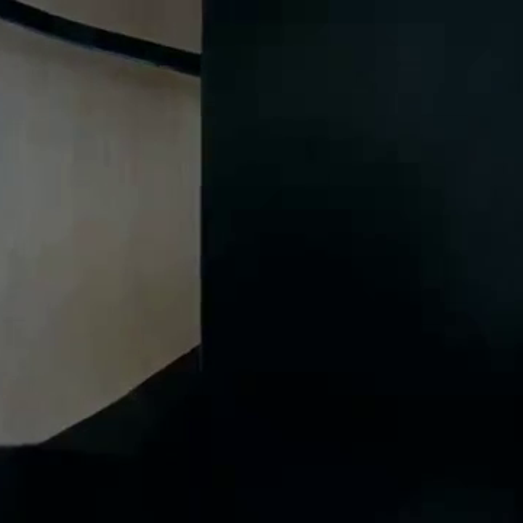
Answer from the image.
How far away is the long black strip located at [77, 34] from the hand's fingertips, in millimeters? Digits only. 104
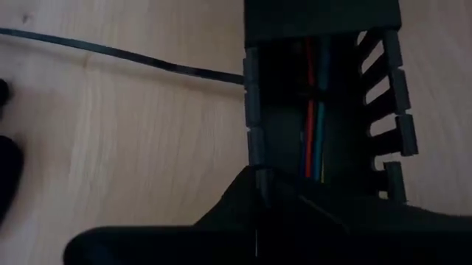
How far away is the long black strip located at [205, 73] from the hand's fingertips, in millimeters? Digits only. 65
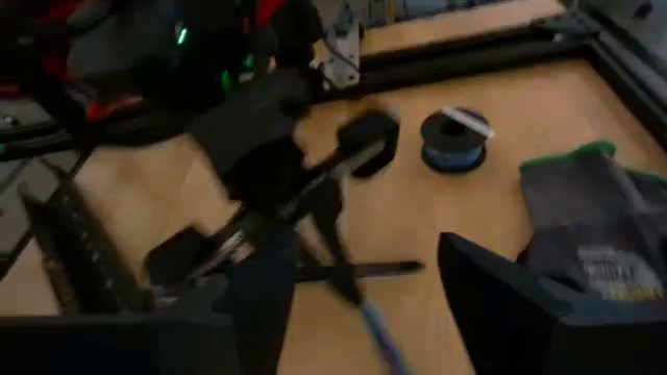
How far away is the small round spool from the hand's fingertips, in millimeters? Digits only. 248
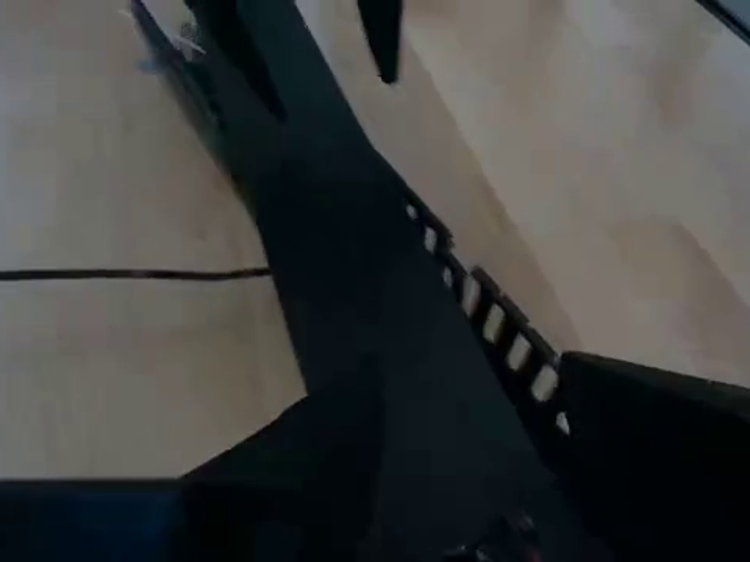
How far away is the thin black strip located at [10, 275] from the hand's fingertips, in millimeters? Digits only. 215
